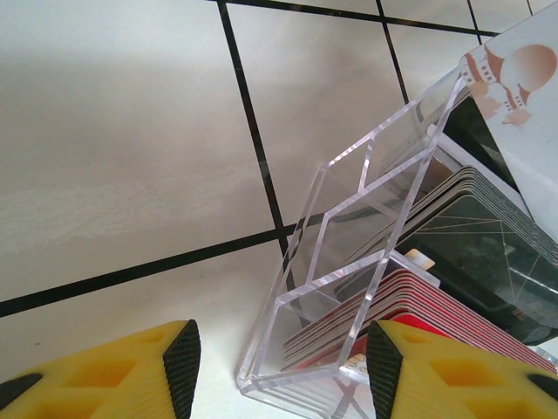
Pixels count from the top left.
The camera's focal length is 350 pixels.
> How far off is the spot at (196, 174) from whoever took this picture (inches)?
approx. 4.9 in
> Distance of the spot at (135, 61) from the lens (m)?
approx. 0.121 m
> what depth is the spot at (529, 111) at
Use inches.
approx. 4.0 in
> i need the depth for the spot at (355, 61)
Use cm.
approx. 17.6 cm
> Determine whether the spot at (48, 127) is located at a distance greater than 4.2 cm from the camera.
yes
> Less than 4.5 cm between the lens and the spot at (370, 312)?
no
